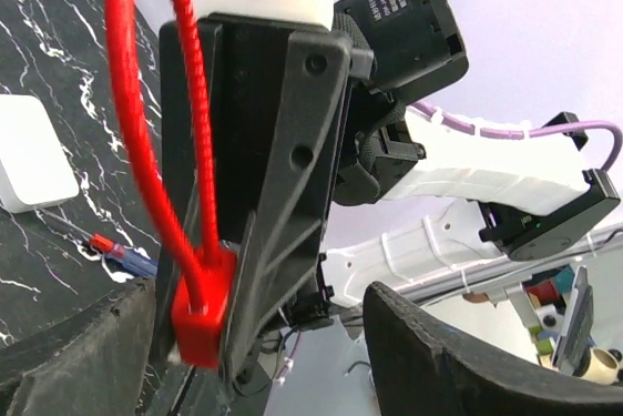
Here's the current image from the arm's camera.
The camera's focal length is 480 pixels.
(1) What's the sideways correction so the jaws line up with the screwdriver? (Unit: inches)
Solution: 5.2 to the left
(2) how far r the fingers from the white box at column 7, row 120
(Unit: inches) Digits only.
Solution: 14.5
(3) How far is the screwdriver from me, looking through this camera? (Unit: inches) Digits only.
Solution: 20.1
